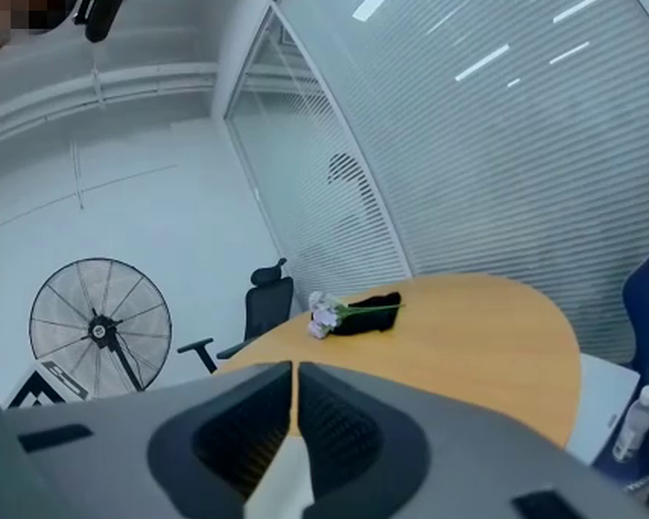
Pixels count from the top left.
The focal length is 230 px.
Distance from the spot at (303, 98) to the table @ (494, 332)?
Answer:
126.9 centimetres
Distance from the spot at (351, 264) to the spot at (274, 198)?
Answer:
79.9 centimetres
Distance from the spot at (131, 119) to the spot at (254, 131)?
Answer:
131.8 centimetres
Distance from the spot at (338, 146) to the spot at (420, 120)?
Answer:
41.3 centimetres
